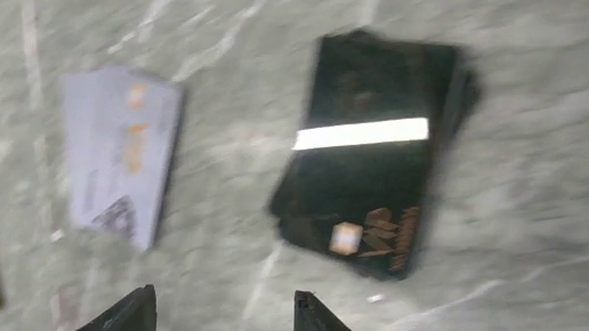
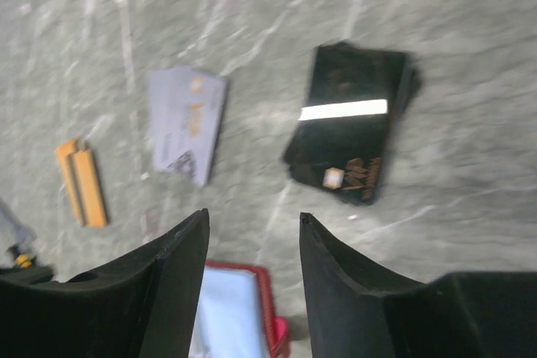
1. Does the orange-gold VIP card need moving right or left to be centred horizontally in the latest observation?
Right
